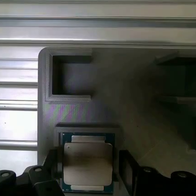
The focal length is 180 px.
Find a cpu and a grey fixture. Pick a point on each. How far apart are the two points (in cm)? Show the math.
Cpu: at (86, 162), depth: about 15.0 cm
Grey fixture: at (134, 101), depth: about 16.1 cm
Difference in the image plane: about 6.8 cm
Depth difference = 16.1 - 15.0 = 1.1 cm
Straight-line distance = sqrt(difference in the image plane^2 + depth difference^2) = sqrt(6.8^2 + 1.1^2) = 6.9 cm
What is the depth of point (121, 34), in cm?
16.4
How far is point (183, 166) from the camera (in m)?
0.164
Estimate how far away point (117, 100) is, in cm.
16.2
